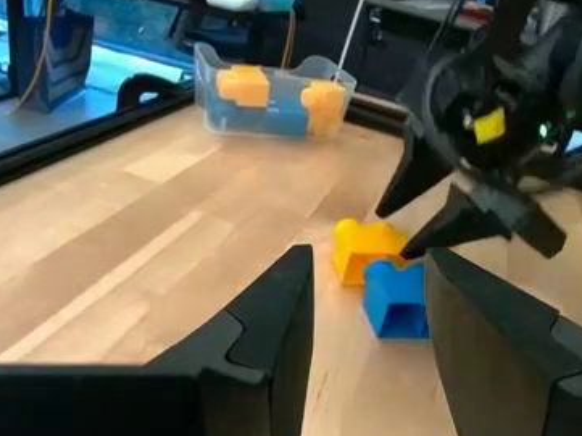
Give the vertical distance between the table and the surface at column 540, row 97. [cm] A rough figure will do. Its height is 17 centimeters.
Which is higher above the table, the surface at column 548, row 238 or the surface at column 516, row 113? The surface at column 516, row 113 is higher.
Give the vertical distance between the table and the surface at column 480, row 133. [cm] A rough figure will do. It's 14 centimeters up.
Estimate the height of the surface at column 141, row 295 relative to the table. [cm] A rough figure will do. Its height is 0 centimeters.
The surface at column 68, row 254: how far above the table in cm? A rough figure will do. Its height is 0 centimeters.
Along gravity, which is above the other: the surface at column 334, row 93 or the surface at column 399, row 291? The surface at column 334, row 93 is higher.
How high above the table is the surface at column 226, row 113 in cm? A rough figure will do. Its height is 3 centimeters.
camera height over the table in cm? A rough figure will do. It's 24 centimeters up.
